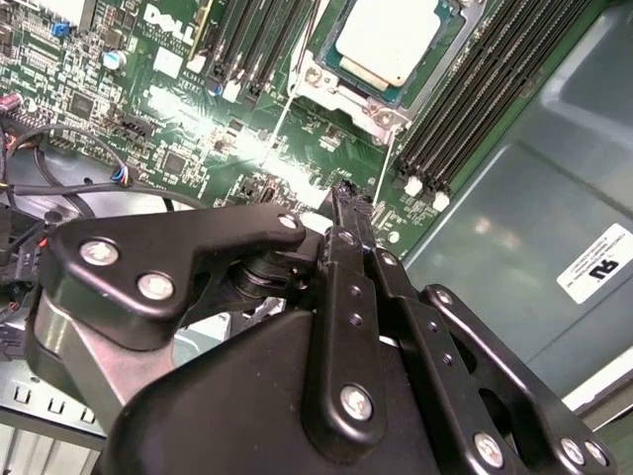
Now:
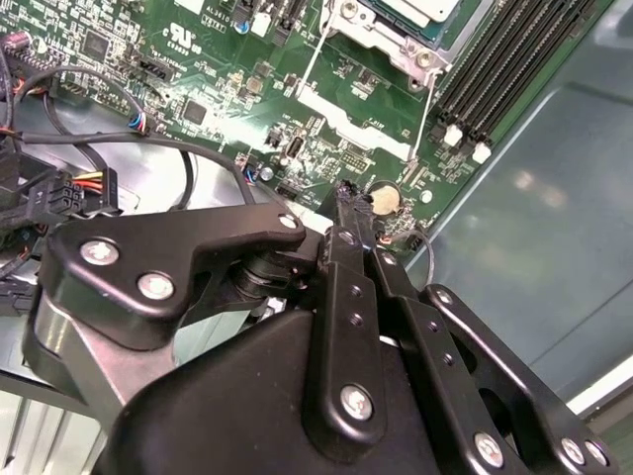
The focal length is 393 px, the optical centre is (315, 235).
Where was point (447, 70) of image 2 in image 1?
[407, 127]
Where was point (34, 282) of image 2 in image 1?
[24, 324]
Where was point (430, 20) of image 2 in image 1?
[389, 84]
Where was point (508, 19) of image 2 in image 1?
[462, 81]
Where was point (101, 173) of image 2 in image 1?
hidden
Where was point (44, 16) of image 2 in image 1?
[34, 80]
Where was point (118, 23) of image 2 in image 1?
[102, 86]
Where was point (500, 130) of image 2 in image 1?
[460, 178]
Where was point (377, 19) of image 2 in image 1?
[340, 83]
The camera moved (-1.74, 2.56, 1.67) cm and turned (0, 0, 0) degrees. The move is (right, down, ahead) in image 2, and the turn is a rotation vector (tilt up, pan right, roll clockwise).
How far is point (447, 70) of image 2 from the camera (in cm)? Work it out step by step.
Match in image 1: (407, 127)
Lens distortion: small
With the camera's turn undone = (407, 127) rotated by (0, 0, 0) degrees = (407, 127)
Shift in y = 127 - 70 = 57 px
Pixels from centre = 127 - 235 = -108 px
Depth = (focal length × move down - pixels from centre × move ahead) / shift = (393 × 2.56 - (-108) × 1.67) / 57 = (1006.08 - (-180.36)) / 57 = 1186.44 / 57 = 20.8 cm
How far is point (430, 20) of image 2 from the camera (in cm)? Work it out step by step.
Match in image 1: (389, 84)
Lens distortion: small
With the camera's turn undone = (389, 84) rotated by (0, 0, 0) degrees = (389, 84)
Shift in y = 84 - 20 = 64 px
Pixels from centre = 84 - 235 = -151 px
Depth = (focal length × move down - pixels from centre × move ahead) / shift = (393 × 2.56 - (-151) × 1.67) / 64 = (1006.08 - (-252.17)) / 64 = 1258.25 / 64 = 19.7 cm
